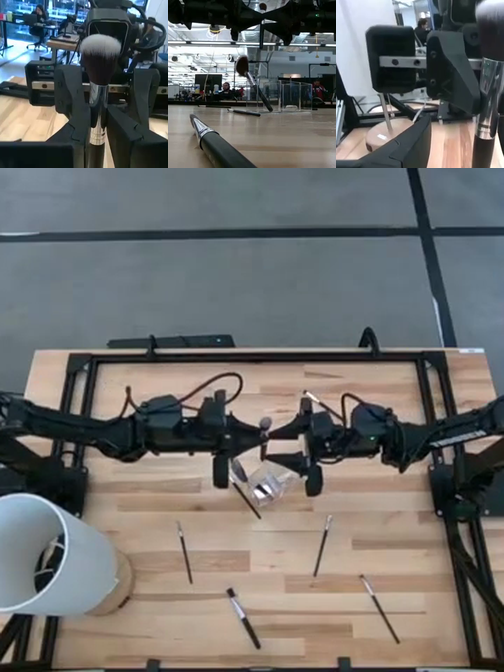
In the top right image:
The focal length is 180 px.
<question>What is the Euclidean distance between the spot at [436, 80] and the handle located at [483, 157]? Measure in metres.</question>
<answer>Somewhere around 0.076 metres.</answer>
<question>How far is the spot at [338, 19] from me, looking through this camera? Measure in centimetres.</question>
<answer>The depth is 38.6 centimetres.</answer>
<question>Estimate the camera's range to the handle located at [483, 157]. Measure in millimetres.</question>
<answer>Estimated at 105 millimetres.</answer>
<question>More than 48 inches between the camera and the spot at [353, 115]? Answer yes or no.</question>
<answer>No.</answer>
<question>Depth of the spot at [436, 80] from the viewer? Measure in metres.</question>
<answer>Roughly 0.159 metres.</answer>
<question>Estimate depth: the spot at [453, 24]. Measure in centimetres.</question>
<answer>About 18.2 centimetres.</answer>
